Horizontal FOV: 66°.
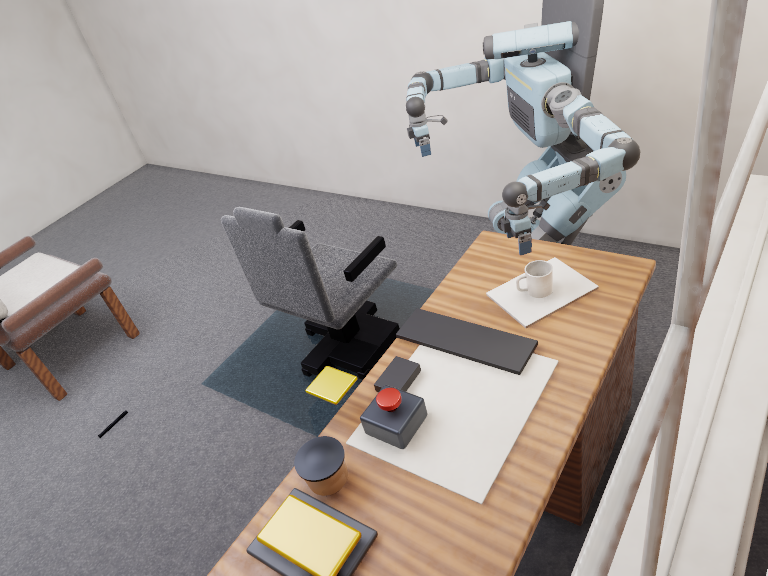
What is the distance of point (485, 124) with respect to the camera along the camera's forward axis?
11.066 ft

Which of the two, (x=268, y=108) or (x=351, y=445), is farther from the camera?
(x=268, y=108)

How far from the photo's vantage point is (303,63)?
151.26 inches

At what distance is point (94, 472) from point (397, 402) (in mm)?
1951

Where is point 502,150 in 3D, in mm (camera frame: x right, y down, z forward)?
(685, -795, 3419)

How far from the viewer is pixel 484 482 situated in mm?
1500

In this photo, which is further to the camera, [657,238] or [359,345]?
[657,238]

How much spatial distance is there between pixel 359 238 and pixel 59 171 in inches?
116.18

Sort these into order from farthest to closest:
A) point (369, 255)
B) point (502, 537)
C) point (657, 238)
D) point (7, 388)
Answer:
point (7, 388), point (657, 238), point (369, 255), point (502, 537)

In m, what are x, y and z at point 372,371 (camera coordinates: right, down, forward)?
(-0.037, 0.268, 1.894)

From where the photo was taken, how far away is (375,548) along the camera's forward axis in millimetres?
1433

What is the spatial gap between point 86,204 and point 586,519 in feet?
16.074

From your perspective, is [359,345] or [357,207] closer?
[359,345]

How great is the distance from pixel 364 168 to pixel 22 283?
7.263ft

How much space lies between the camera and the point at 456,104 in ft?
11.142

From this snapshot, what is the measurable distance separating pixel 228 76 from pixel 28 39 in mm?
1767

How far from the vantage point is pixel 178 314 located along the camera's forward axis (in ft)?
12.096

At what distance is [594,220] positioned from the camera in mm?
3371

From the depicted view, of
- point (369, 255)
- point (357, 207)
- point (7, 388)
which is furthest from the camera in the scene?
point (357, 207)

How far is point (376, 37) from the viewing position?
3.412 metres

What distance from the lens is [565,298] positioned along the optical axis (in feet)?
6.404

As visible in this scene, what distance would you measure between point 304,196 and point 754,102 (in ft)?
9.781

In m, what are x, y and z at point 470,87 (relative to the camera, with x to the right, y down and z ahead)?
(0.480, -1.112, 3.278)
